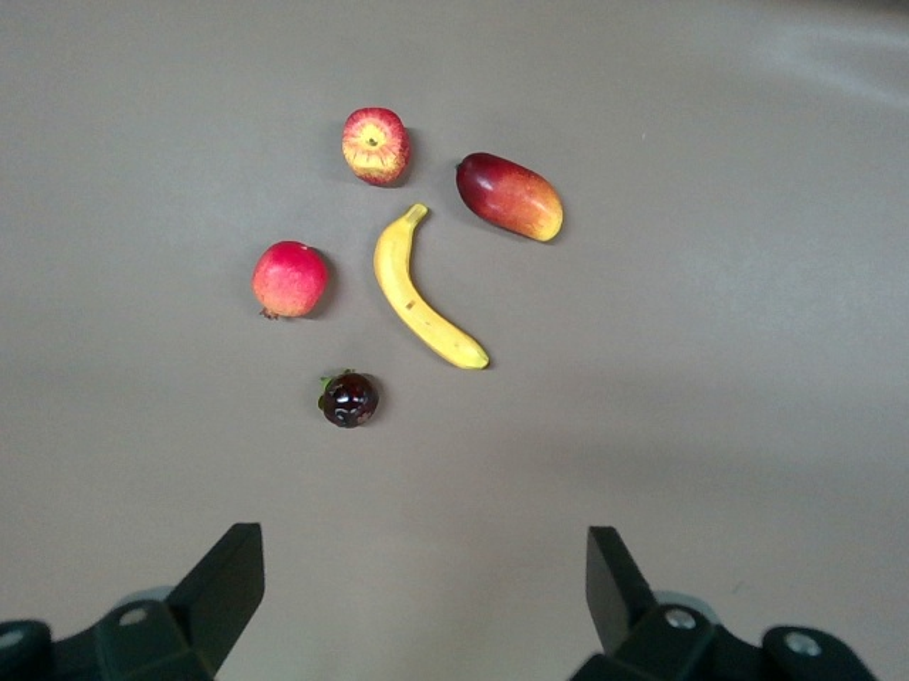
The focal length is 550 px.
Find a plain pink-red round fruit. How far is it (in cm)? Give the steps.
Pixel: (291, 273)
Edge pixels: (289, 241), (289, 317)
Size in the image = 317 - 241 = 76 px
Physical size ≈ 7.8 cm
Depth = focal length × physical size / size in the image = 550 × 7.8 / 76 = 56.4 cm
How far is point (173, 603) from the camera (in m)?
0.115
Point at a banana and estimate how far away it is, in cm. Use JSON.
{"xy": [436, 332], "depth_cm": 58.8}
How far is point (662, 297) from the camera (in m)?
0.609
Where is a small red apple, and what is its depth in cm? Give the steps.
Pixel: (374, 141)
Edge pixels: (376, 108), (376, 183)
Size in the image = 183 - 108 = 75 px
Physical size ≈ 7.2 cm
Depth = focal length × physical size / size in the image = 550 × 7.2 / 75 = 52.8 cm
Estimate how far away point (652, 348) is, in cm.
61.5
